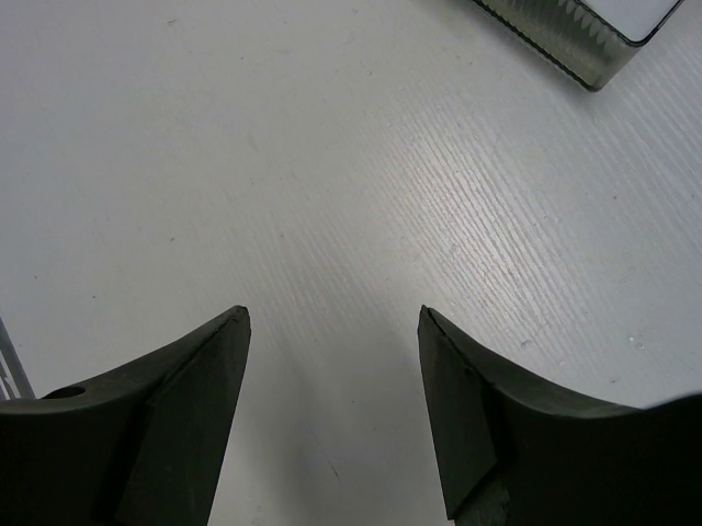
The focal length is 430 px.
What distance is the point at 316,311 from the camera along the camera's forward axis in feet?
0.83

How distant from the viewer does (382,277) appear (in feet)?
0.81

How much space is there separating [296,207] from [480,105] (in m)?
0.12

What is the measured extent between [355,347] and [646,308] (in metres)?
0.16

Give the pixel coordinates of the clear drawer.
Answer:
(592, 50)

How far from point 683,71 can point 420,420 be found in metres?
0.23

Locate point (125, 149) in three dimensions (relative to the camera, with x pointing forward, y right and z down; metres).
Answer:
(0.280, -0.148, -0.079)

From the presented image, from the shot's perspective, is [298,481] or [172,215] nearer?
[298,481]

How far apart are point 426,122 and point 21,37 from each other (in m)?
0.29

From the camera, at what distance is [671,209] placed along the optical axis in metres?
0.22

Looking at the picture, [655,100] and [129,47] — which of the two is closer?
[655,100]

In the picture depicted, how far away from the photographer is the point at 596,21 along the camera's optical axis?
0.19 metres

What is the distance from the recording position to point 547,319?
9.09 inches

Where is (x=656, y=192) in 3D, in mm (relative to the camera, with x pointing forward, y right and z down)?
(226, 162, -41)

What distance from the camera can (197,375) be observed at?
0.10 meters

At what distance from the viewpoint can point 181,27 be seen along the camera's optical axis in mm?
279

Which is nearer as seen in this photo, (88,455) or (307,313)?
(88,455)

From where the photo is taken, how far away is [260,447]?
253 millimetres
